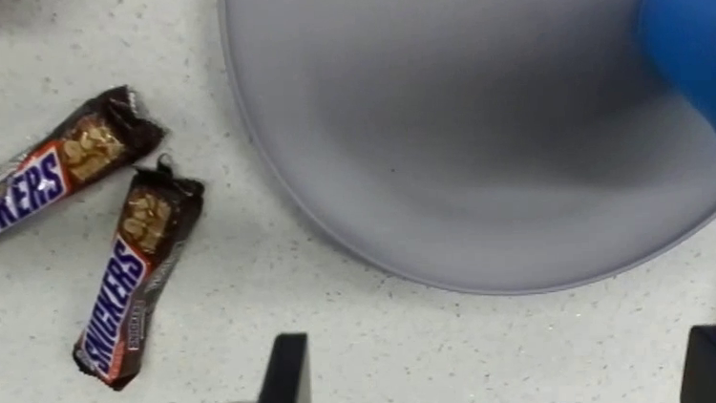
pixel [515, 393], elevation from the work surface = 0 millimetres.
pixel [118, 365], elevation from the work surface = 29 millimetres.
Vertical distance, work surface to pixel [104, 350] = 28 millimetres.
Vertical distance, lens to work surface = 323 millimetres.
